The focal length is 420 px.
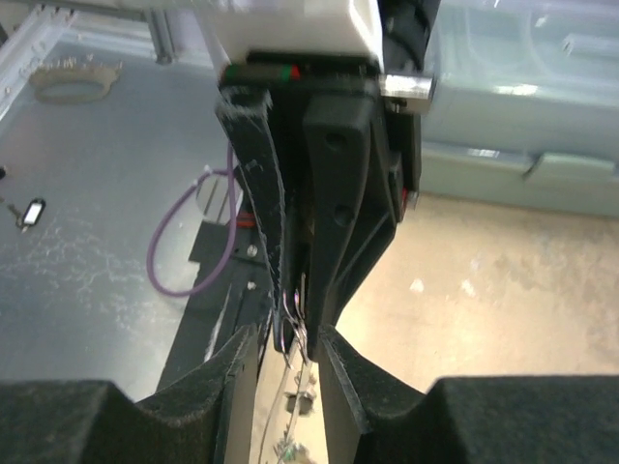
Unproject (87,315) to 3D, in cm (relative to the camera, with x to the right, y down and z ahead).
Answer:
(-28.2, 10.6, 51.9)

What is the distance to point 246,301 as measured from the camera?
1.791ft

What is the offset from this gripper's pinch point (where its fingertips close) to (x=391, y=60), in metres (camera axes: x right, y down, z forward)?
(0.041, -0.099, 0.029)

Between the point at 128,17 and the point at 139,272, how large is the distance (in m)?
0.550

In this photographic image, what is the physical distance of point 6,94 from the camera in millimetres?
688

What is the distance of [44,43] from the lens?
2.464ft

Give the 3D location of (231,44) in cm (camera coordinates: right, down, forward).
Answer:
(-2.7, -6.6, 14.7)

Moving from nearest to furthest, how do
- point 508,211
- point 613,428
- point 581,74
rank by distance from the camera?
point 613,428, point 581,74, point 508,211

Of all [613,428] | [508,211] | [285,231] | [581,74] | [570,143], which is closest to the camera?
[613,428]

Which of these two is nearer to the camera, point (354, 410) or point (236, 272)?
point (354, 410)

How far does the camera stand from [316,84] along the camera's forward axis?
14.1cm

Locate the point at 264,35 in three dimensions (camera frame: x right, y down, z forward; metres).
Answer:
(-0.015, -0.066, 0.141)

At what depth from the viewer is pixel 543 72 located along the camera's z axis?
482mm

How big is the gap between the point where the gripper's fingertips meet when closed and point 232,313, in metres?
0.405

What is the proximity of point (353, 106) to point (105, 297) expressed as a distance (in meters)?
0.500

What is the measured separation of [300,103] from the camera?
147 millimetres

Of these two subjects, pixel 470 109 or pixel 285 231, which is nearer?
pixel 285 231

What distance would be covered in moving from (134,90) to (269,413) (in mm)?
568

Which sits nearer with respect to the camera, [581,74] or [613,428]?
[613,428]

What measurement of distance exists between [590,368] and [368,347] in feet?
0.925

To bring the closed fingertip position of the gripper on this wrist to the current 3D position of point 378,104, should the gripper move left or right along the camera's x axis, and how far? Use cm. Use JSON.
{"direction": "right", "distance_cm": 3.1}

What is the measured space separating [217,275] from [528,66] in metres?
0.453

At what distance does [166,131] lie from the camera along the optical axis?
67.1 cm

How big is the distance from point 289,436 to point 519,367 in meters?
0.299

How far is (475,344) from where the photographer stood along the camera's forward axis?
21.31 inches

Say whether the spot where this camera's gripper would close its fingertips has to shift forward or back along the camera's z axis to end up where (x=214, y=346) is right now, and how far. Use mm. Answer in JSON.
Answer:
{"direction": "forward", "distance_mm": 364}

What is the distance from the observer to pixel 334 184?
0.153m
